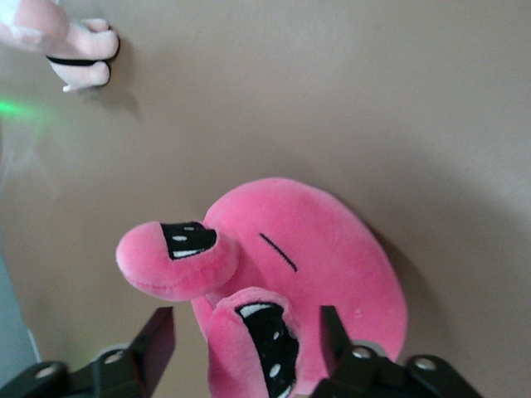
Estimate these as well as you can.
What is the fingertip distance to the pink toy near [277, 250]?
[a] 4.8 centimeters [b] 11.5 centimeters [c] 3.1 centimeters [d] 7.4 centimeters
a
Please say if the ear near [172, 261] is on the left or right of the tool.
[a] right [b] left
b
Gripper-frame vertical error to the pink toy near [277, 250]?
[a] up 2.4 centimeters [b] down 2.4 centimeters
a
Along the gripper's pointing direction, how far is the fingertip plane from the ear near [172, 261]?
0.5 centimeters.
